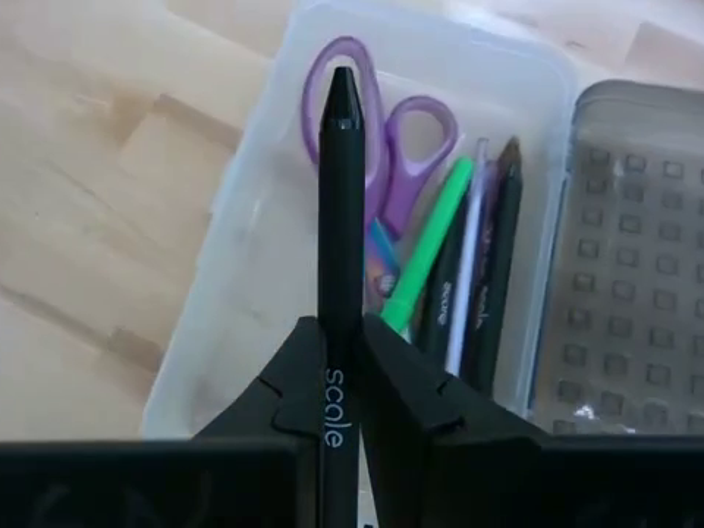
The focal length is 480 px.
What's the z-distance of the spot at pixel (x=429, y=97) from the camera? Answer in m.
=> It's 0.240 m away.
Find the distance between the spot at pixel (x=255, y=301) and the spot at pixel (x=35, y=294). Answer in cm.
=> Best guess: 9.7 cm.
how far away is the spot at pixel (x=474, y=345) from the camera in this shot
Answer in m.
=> 0.202 m.
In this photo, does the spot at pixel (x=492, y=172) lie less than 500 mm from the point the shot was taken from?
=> Yes.
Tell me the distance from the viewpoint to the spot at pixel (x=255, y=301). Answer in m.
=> Somewhere near 0.208 m.
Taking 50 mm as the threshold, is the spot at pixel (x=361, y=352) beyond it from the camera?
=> Yes.
